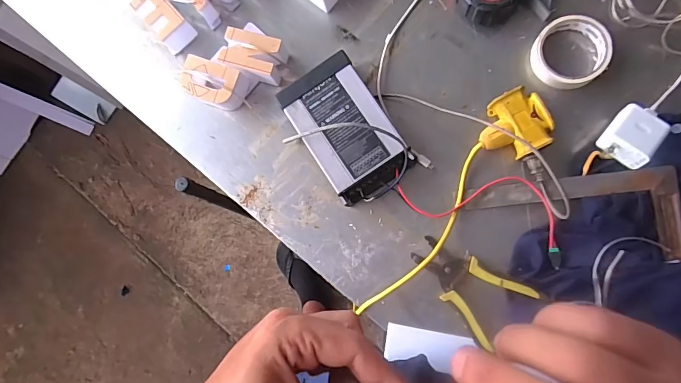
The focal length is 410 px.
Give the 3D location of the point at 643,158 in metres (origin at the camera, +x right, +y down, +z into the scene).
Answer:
(0.352, -0.038, 0.476)

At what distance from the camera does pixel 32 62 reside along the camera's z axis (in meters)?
1.395

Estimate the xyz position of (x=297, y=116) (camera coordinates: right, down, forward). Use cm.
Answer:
(-5.7, -9.9, 54.5)

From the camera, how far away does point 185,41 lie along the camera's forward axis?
63.1 cm

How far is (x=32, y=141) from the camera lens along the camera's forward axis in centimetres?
154.9

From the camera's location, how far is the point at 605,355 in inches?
6.36

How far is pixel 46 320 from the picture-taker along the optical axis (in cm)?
149.3

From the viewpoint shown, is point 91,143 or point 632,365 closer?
point 632,365

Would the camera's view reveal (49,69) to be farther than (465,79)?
Yes

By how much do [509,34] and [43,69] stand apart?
1539mm

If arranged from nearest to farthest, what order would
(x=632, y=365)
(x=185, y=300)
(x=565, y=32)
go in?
(x=632, y=365)
(x=565, y=32)
(x=185, y=300)

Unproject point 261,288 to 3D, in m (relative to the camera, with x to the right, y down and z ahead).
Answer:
(-0.264, 0.321, 1.367)

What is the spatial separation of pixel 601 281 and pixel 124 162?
1.505 meters

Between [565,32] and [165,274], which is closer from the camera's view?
[565,32]

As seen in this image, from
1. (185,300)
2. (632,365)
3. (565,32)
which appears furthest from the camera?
(185,300)

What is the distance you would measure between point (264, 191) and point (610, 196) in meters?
0.446

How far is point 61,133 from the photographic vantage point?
4.934 feet

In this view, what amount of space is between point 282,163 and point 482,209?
283 mm

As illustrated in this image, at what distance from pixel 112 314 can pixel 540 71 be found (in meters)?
1.495

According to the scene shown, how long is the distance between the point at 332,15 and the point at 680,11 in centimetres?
45.9

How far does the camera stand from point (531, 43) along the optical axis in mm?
567

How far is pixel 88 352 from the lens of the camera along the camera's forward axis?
4.702 ft

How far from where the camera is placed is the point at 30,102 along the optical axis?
4.757 ft
